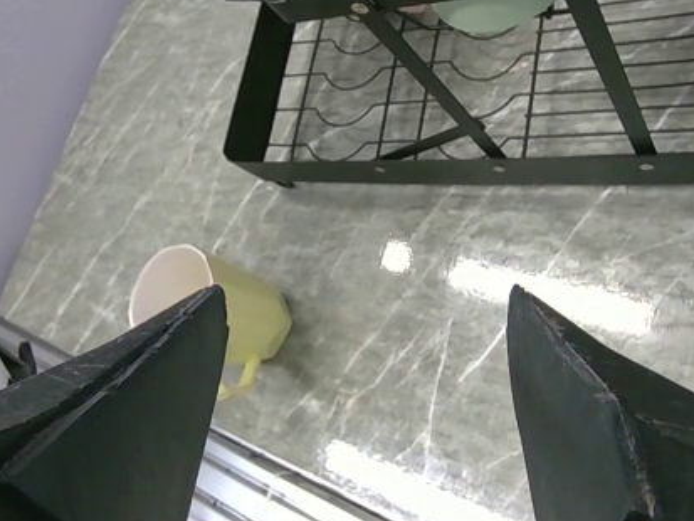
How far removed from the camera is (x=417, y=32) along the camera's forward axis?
1.847ft

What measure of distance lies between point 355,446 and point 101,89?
0.573 metres

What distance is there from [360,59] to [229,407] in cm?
32.9

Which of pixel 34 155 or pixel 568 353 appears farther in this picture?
pixel 34 155

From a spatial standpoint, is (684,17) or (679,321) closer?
(679,321)

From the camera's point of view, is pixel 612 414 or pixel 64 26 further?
pixel 64 26

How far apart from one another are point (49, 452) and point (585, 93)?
47.4 centimetres

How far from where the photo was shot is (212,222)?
0.656 meters

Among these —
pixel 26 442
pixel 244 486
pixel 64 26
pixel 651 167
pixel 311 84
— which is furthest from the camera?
pixel 64 26

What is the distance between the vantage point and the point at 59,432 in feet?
0.259

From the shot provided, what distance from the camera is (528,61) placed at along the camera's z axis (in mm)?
503

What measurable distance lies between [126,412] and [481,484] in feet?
1.282

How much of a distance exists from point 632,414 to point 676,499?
0.019 m

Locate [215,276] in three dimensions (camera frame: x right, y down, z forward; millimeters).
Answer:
(-93, 11, 479)

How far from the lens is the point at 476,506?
444 millimetres

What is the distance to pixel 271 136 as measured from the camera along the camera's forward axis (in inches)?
24.41

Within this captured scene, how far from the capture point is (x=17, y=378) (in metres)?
0.563

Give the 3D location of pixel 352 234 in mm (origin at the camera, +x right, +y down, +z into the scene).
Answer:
(5, -23, 561)

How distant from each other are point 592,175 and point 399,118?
0.184m

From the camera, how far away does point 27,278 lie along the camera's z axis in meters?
0.799

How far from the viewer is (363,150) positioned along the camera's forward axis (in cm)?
56.6

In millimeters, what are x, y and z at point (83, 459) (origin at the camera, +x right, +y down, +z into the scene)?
(-33, 25, 85)

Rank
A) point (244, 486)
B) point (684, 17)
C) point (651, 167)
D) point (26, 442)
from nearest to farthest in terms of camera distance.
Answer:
point (26, 442) < point (651, 167) < point (684, 17) < point (244, 486)
